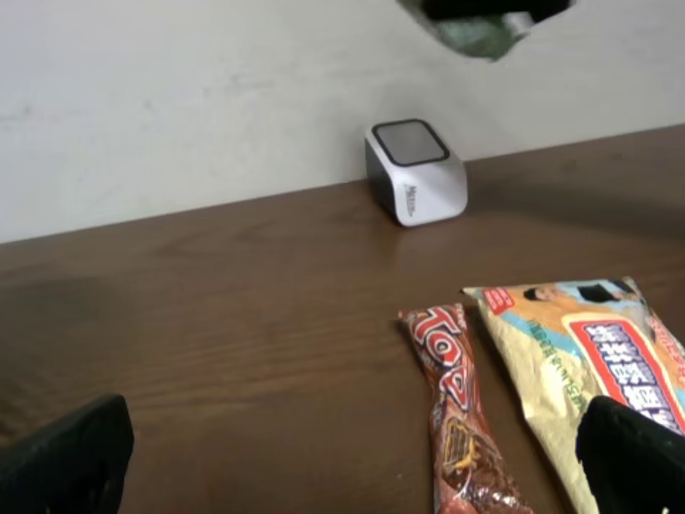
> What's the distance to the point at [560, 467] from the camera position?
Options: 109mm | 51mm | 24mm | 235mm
235mm
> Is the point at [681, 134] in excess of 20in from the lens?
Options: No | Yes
Yes
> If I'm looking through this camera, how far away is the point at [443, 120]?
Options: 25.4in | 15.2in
25.4in
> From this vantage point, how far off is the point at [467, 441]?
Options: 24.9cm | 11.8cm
24.9cm
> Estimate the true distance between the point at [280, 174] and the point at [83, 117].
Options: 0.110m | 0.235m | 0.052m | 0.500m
0.235m
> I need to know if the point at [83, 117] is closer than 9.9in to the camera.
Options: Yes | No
No
